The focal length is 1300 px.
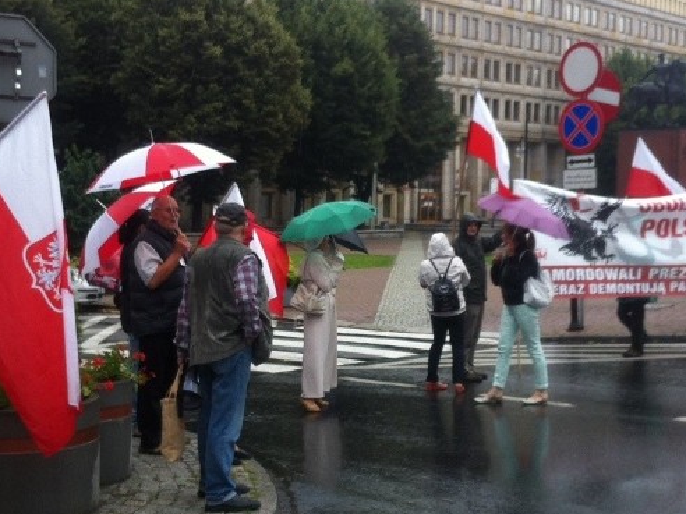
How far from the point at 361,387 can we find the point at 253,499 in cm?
610

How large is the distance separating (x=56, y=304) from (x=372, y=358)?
37.3ft

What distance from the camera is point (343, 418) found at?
1177 centimetres

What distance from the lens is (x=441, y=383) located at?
14.0 metres

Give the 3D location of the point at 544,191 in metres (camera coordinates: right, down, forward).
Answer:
(2.29, -0.74, 14.73)

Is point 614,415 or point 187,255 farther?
point 614,415

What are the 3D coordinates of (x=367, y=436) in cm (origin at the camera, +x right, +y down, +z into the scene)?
(20, 149, 1077)

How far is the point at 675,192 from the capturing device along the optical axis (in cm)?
1717

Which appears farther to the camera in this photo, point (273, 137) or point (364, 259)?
point (273, 137)

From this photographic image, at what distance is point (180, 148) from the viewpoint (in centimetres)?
1069

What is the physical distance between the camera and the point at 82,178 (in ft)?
127

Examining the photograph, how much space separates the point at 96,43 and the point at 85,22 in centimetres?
103

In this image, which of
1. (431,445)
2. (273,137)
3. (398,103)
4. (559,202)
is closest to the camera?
(431,445)

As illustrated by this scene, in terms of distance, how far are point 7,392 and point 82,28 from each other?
2136 inches

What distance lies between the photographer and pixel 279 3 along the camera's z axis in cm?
7093

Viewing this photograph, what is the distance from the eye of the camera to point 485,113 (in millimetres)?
14878

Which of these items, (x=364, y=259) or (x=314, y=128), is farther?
(x=314, y=128)

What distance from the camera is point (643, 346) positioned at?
17.2 meters

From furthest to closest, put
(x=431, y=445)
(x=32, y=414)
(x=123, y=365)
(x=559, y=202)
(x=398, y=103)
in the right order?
(x=398, y=103) > (x=559, y=202) > (x=431, y=445) > (x=123, y=365) > (x=32, y=414)

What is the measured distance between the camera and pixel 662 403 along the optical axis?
12.4 meters

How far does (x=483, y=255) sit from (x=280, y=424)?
3732mm

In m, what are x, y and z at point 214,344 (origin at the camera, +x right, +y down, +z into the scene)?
(-0.76, 0.52, 7.72)

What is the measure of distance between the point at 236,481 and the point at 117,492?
803 millimetres
